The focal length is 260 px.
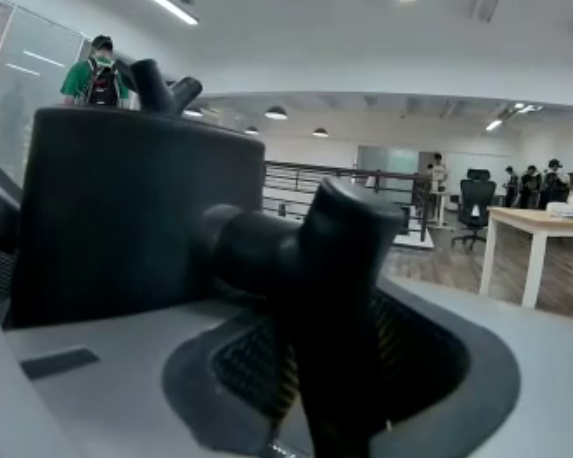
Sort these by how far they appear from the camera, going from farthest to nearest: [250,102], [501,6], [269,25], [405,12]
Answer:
[250,102], [269,25], [405,12], [501,6]

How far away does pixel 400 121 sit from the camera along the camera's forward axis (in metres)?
4.382

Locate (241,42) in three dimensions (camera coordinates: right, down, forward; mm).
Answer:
(-961, -3284, 3994)

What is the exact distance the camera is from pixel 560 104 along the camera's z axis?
6.484ft

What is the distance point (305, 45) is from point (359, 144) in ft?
7.066

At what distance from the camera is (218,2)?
3400mm

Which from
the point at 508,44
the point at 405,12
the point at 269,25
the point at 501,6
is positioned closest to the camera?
the point at 501,6

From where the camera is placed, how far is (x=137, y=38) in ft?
11.806

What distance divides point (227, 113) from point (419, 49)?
452.2 centimetres

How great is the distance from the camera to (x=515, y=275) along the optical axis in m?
2.080

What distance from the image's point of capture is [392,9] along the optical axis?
2.713 metres

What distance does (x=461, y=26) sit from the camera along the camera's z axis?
7.695ft

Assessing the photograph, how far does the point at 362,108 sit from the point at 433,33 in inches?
83.19

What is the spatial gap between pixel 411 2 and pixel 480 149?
308.0cm

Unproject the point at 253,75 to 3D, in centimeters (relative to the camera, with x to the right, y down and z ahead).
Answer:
(-65.5, -257.2, 400.4)

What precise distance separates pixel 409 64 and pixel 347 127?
200.1 centimetres

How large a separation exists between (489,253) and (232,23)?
5335mm

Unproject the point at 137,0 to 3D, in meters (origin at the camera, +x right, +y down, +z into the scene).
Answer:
(-2.810, -3.602, 3.222)

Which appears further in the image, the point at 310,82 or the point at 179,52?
the point at 179,52

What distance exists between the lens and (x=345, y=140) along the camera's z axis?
481.4 cm

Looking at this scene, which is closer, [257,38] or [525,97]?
[525,97]

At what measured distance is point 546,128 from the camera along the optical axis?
3.303 metres

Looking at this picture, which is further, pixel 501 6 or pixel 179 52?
pixel 179 52
